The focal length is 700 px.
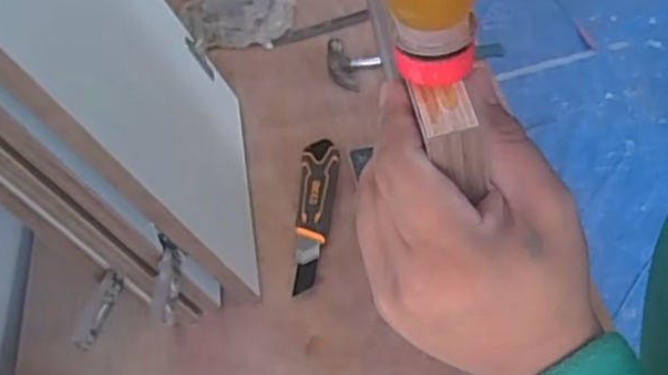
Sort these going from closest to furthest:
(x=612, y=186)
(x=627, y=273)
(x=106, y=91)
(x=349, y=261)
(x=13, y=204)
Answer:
(x=13, y=204), (x=349, y=261), (x=106, y=91), (x=627, y=273), (x=612, y=186)

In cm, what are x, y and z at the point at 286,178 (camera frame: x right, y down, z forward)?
(-5.7, -0.9, 89.9)

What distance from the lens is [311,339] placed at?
0.735 metres

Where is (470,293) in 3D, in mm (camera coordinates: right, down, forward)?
(49, 38, 245)

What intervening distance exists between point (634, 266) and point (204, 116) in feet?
3.278

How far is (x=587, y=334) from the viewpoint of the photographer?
0.858 ft

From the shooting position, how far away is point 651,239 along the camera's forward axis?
4.866 ft

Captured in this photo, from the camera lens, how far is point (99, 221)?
65.5 cm

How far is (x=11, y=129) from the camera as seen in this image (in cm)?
58.2

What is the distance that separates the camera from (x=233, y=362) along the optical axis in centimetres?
73.3

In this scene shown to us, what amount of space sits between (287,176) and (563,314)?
0.665m

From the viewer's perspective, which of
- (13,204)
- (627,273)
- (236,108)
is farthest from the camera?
(627,273)

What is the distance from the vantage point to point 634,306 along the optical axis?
137.3cm

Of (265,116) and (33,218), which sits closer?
(33,218)

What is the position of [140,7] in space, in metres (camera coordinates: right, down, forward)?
(-0.219, -0.205, 0.871)

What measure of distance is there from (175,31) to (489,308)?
737 millimetres

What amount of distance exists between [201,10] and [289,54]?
0.204 meters

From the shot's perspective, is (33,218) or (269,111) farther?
(269,111)

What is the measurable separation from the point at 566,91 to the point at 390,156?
170.4 centimetres

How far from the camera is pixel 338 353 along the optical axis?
2.341 feet

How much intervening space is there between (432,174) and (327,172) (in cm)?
62.1

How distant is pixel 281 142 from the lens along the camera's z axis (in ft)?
3.093

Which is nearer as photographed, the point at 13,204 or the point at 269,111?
the point at 13,204
